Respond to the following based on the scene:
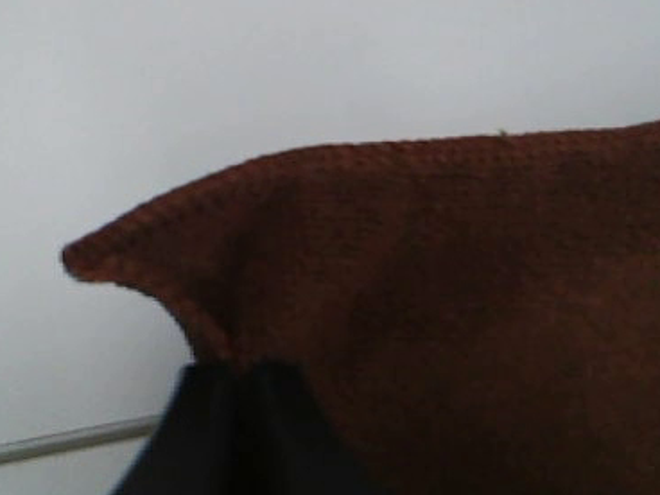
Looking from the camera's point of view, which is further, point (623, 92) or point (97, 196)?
point (623, 92)

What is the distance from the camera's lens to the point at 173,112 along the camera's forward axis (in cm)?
24.4

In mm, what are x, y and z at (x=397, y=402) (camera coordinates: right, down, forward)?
(14, 34, 199)

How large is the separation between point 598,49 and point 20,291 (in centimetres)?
17.8

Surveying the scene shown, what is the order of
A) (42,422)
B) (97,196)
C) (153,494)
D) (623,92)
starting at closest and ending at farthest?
(153,494)
(42,422)
(97,196)
(623,92)

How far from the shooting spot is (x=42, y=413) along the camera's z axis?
19.8 centimetres

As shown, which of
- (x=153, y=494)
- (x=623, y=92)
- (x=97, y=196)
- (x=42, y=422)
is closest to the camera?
(x=153, y=494)

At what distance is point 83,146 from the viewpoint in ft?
0.772

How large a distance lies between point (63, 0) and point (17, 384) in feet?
0.408

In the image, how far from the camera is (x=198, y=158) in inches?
9.29

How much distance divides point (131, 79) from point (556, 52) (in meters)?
0.124

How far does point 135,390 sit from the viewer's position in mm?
203

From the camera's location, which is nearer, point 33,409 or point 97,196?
point 33,409

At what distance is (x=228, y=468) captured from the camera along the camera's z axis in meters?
0.098

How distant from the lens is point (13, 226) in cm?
22.1

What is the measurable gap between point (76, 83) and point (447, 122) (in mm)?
106

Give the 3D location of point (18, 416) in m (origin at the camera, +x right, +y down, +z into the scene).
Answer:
(-0.070, 0.038, 0.197)

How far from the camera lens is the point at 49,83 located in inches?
9.66

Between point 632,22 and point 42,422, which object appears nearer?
point 42,422

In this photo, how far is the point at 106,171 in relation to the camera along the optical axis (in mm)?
232

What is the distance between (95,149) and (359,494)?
0.557ft

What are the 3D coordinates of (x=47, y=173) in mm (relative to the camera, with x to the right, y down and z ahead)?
(-75, -20, 230)
